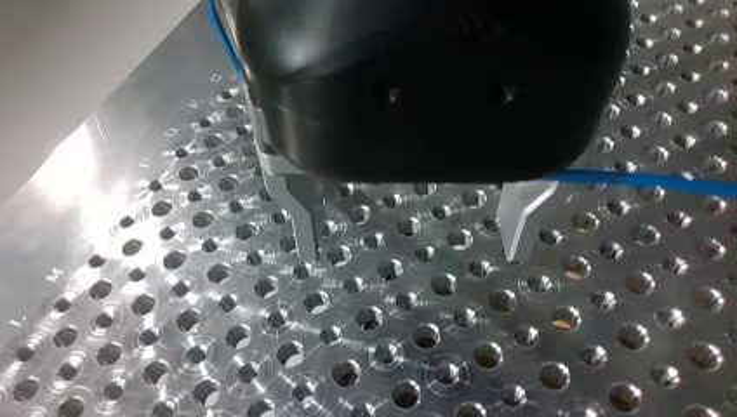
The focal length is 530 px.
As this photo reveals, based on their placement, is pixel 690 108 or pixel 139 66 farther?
pixel 139 66

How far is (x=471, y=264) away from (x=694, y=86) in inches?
5.11

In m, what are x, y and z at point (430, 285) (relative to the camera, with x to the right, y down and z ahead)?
(0.019, 0.021, 0.182)

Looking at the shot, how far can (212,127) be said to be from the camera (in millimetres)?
244

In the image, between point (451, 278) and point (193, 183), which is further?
point (193, 183)

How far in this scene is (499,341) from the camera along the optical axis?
167mm

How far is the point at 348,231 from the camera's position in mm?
200

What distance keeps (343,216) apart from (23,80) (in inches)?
8.43

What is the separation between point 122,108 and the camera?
260mm

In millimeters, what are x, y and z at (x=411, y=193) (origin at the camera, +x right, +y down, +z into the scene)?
(14, -12, 207)

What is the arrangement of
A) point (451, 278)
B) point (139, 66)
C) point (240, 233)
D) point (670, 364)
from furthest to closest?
point (139, 66), point (240, 233), point (451, 278), point (670, 364)

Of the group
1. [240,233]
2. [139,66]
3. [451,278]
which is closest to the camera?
[451,278]

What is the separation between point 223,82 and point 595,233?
187 mm

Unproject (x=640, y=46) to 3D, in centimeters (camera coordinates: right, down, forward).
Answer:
(12.4, -8.3, 24.6)

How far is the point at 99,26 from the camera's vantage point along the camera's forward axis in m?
0.315

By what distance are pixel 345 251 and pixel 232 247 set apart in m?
0.044

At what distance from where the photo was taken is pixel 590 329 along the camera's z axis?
6.53 inches

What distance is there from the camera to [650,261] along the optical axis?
0.582 feet

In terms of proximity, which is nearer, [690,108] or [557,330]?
[557,330]

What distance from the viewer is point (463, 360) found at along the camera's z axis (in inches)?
6.50

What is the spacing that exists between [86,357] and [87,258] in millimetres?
44

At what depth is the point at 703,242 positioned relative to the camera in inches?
7.07

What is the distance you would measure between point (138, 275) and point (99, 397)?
0.151 ft
